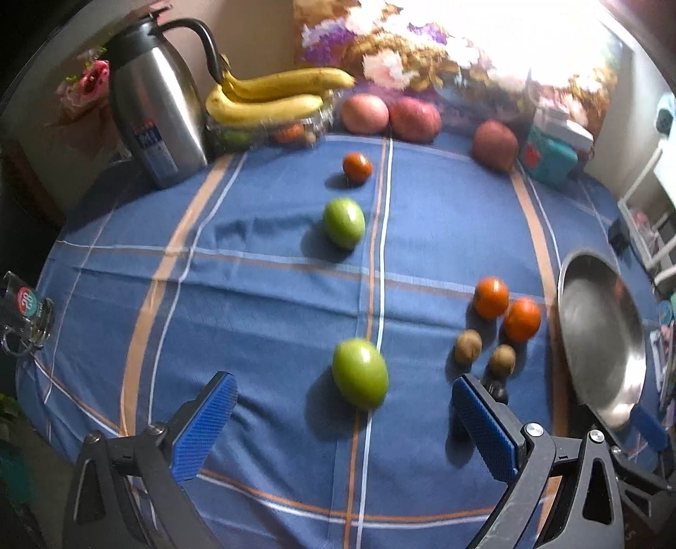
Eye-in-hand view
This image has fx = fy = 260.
nearer the camera? the small orange seen at (491, 294) or the green apple seen at (358, 366) Answer: green apple
Estimate depth: the small tan fruit seen at (468, 343). (in centimeters) Answer: 19
Can I get the width of the green apple seen at (358, 366) (centimeters)? Answer: 4
